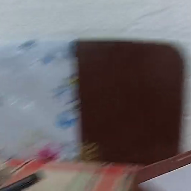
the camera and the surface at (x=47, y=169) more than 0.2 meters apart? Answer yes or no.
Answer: Yes.
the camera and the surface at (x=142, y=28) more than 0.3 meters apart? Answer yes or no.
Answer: Yes.
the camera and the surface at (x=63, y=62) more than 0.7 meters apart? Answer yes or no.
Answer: No.
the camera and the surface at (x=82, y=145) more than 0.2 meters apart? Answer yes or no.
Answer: Yes.
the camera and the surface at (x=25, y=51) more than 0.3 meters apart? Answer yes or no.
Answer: Yes.
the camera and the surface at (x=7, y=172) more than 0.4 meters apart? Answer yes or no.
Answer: Yes.
